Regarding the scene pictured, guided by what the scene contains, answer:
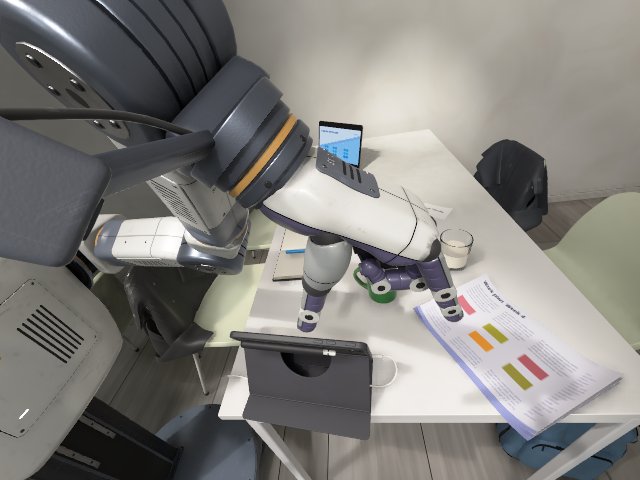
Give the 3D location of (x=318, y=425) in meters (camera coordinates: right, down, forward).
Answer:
(-0.003, 0.346, 0.498)

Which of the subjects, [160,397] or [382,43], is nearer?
[160,397]

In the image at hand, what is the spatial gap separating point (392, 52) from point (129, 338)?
2.368 metres

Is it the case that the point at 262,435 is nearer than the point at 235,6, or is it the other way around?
the point at 262,435

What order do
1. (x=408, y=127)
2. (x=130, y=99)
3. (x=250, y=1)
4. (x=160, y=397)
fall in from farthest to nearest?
(x=408, y=127), (x=250, y=1), (x=160, y=397), (x=130, y=99)

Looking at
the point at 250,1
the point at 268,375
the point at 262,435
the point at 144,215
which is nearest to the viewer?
the point at 268,375

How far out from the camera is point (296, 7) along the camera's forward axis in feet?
4.770

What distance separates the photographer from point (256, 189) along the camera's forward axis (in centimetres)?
13.5

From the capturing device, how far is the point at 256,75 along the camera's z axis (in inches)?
5.23

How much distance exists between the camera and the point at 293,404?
0.534 m

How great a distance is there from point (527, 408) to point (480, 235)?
0.503 m

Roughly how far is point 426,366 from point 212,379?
4.043 feet

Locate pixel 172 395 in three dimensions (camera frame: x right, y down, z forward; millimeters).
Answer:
(-748, 789, 1355)

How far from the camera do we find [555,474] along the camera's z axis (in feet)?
2.221

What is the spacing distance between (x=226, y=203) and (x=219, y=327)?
0.993 metres

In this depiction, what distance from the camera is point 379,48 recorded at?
1.546 metres

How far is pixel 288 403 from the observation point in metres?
0.537

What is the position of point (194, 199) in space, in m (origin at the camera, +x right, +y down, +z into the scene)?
(-0.092, -0.030, 0.197)

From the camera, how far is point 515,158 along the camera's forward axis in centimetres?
127.0

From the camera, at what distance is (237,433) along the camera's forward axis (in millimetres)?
941

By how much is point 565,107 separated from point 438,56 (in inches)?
35.30

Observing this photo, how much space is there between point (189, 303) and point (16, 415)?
82.3cm
